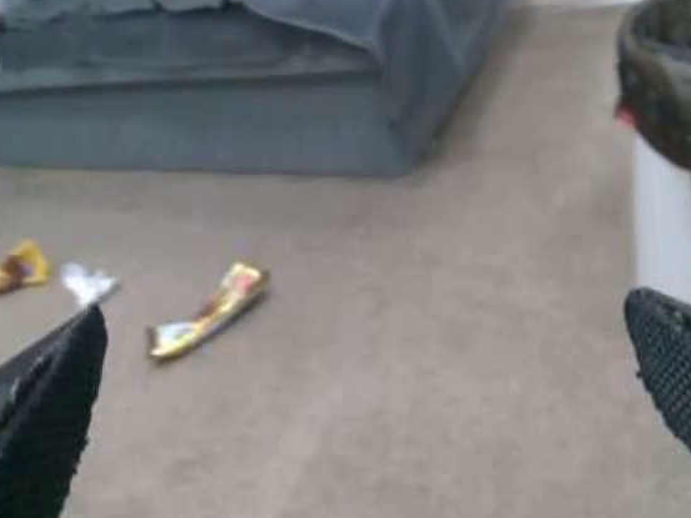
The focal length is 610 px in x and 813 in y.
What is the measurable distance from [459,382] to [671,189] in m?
0.27

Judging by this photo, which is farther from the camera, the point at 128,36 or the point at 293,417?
the point at 128,36

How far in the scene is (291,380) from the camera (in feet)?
2.50

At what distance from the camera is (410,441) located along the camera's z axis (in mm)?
643

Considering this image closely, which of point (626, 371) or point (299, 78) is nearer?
point (626, 371)

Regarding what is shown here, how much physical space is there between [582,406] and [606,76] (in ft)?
2.67

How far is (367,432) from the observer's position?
0.67 meters

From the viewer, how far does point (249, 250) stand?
104.7 centimetres

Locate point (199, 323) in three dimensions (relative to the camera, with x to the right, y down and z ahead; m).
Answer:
(-0.209, 0.070, 0.865)

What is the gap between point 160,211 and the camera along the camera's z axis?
1251 millimetres

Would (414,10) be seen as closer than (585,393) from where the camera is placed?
No

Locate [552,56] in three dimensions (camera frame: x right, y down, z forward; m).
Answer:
(0.464, -0.339, 1.421)

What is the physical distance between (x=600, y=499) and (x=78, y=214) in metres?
1.15

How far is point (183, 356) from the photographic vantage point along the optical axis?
84.4cm

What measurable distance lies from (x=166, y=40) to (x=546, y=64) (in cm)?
82.2

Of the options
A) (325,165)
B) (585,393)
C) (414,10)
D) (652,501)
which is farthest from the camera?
(325,165)

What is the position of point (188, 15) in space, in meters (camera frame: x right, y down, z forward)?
(-0.296, -0.341, 1.147)

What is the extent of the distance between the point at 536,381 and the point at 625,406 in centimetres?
9.0

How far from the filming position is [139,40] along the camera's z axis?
4.036 ft

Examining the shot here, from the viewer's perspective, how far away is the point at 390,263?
931mm

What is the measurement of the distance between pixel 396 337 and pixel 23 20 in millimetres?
1123

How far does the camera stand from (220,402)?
752 mm

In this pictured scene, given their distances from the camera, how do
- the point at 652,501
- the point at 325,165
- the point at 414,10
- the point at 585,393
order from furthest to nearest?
the point at 325,165 > the point at 414,10 > the point at 585,393 > the point at 652,501
